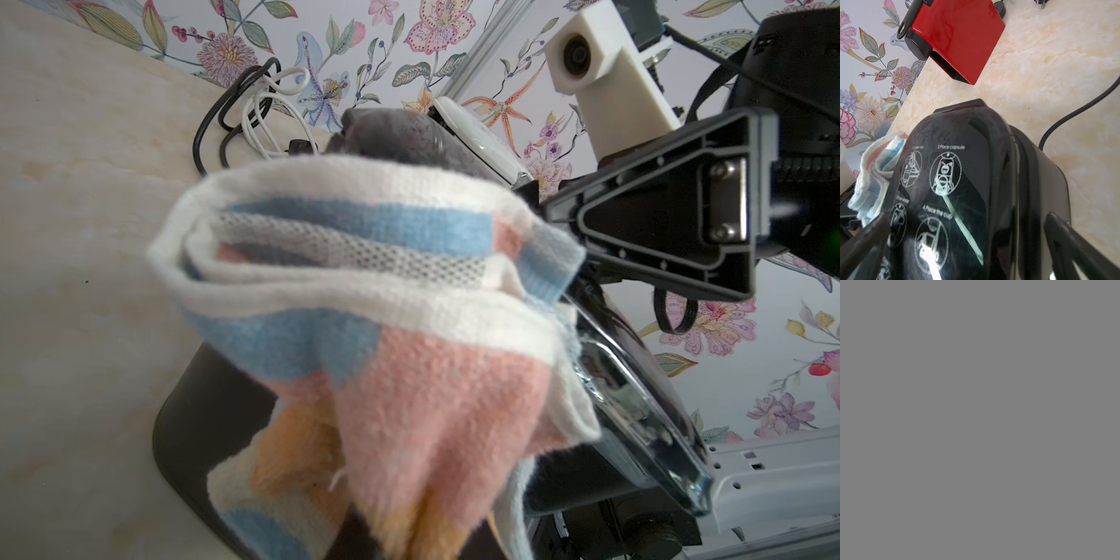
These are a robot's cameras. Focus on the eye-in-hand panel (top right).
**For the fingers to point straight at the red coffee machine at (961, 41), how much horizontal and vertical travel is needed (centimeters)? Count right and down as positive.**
-1.6, -10.5

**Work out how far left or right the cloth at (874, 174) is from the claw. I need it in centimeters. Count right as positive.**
-8.5

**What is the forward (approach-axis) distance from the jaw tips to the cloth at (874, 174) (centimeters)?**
4.9

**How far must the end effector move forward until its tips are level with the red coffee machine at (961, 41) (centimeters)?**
36.3

